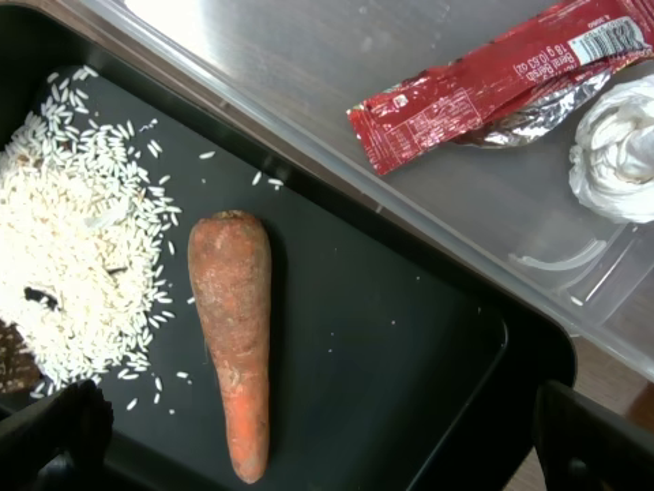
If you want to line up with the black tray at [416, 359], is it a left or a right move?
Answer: Right
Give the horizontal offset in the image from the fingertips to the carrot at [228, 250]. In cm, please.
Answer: Left by 3.6 cm
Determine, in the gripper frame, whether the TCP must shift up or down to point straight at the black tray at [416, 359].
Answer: Down
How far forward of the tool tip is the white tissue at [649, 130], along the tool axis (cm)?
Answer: 9.0 cm
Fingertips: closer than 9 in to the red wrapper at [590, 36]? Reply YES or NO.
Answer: YES
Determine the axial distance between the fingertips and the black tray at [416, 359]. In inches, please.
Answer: 3.9 in
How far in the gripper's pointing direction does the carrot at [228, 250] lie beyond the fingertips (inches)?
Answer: 3.3 in
